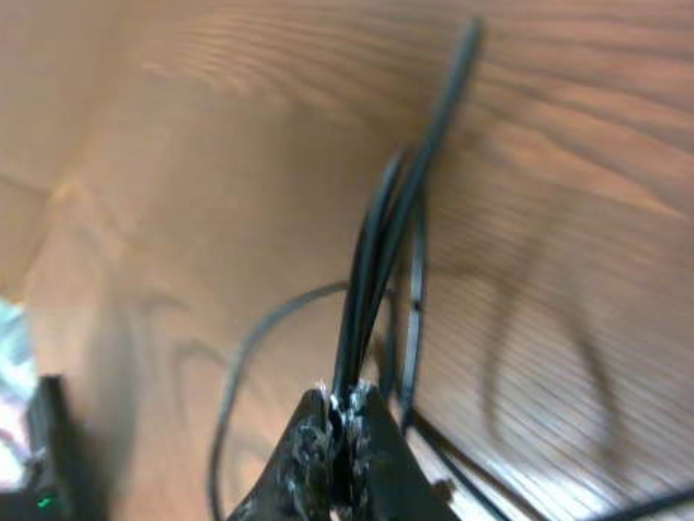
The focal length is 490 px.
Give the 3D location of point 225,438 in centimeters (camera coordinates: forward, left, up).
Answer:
(31.8, 8.0, -11.7)

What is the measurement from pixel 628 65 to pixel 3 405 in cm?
111.1

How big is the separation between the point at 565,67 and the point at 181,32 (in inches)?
21.51

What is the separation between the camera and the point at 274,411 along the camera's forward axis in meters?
0.291

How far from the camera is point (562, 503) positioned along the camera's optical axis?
0.570ft

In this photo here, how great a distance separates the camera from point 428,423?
219 millimetres

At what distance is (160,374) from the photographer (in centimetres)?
40.4

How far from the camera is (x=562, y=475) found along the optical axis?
17.6cm

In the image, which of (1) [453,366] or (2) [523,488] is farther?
(1) [453,366]

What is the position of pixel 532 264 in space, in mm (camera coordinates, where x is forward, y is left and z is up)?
(207, -77, -1)

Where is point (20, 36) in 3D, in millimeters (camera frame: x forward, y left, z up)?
(723, 501, 343)

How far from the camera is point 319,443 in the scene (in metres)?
0.071

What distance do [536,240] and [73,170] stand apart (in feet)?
2.750

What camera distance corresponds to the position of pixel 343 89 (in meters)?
0.334

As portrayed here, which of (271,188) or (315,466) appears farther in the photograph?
(271,188)

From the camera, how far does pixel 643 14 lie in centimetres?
20.4

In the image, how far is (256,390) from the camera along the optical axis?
1.013ft

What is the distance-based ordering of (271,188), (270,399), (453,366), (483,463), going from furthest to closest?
(271,188), (270,399), (453,366), (483,463)

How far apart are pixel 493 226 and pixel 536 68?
0.079 meters

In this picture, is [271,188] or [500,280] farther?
[271,188]

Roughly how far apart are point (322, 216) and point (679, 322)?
0.653 ft

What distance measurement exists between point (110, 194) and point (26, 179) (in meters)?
0.281

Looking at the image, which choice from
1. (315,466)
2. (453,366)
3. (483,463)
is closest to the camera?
(315,466)
